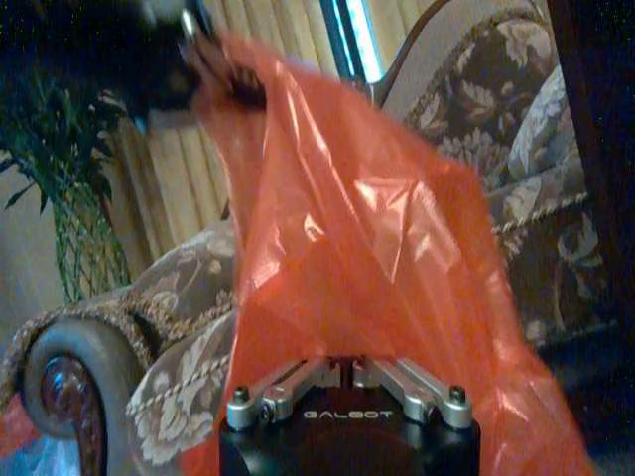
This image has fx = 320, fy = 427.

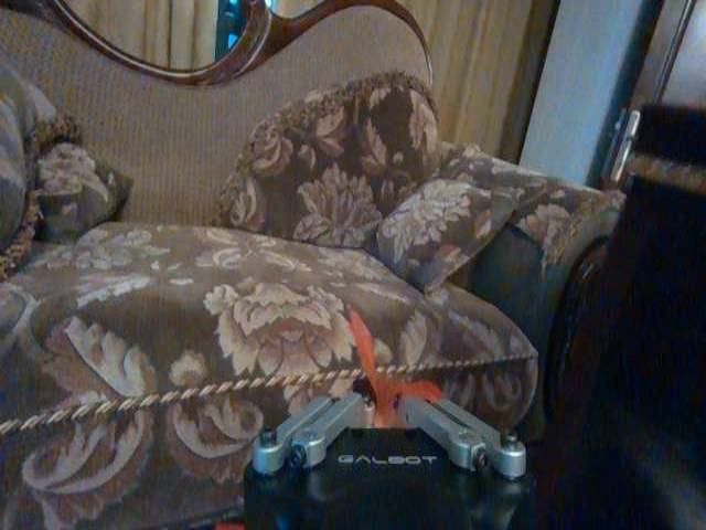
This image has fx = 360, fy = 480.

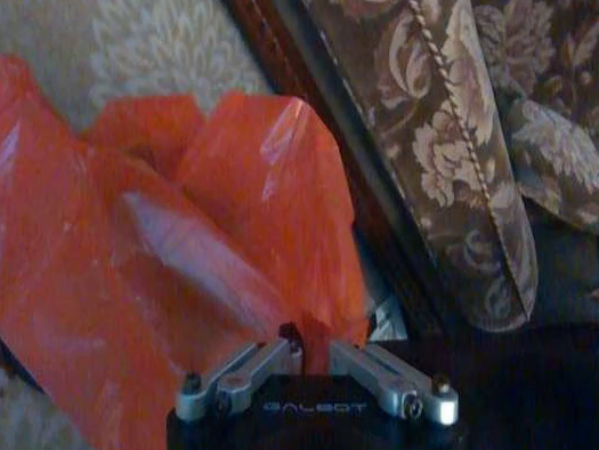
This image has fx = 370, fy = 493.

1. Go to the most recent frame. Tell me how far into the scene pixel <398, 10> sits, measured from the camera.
65.6 cm
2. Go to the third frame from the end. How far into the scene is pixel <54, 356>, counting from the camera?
79.9 cm
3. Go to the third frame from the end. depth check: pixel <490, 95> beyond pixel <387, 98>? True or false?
False
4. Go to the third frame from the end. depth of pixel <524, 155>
92.3 cm
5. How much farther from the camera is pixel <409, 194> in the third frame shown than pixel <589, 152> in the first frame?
59.6 cm
